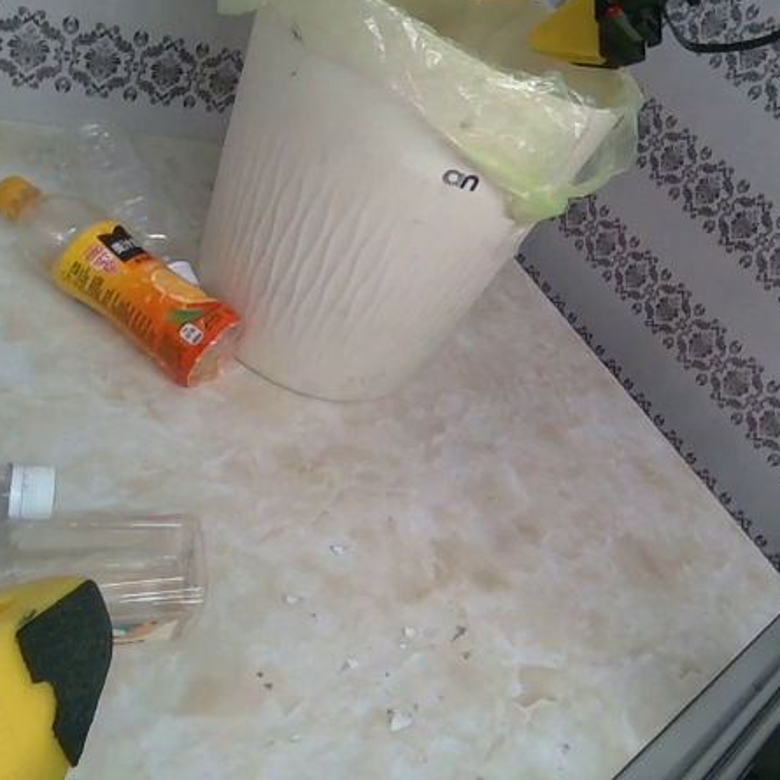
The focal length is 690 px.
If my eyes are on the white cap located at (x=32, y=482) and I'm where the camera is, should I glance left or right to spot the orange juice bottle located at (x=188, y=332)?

right

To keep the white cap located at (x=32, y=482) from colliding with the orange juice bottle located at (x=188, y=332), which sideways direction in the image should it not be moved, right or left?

right

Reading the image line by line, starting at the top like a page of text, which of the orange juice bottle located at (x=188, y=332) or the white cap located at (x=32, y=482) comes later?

the white cap

